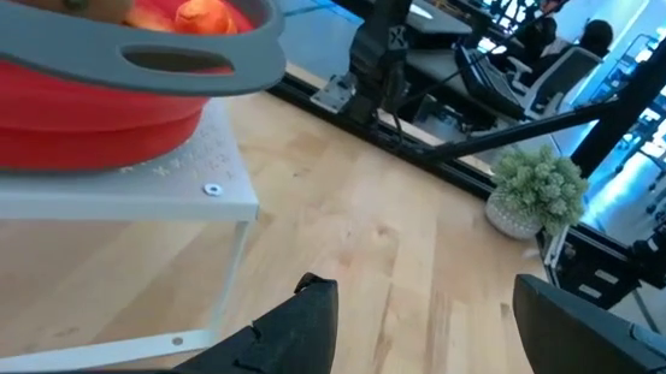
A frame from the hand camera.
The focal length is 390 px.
Am I to the right of the red bowl at <78, 126>, meaning I should slide left? Yes or no? yes
How far in front of the end effector tip, along its axis, is the red bowl at <78, 126> in millimetres? ~47 millimeters
